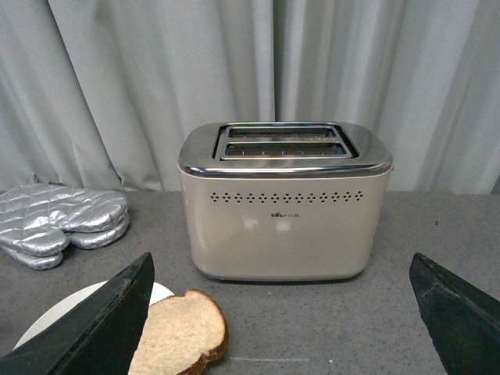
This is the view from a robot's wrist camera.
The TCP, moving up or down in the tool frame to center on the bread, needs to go 22.8 cm down.
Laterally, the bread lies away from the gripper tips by 7.9 cm left.
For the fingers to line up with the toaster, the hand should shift 2.8 cm right.
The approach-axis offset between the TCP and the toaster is 21.5 cm.
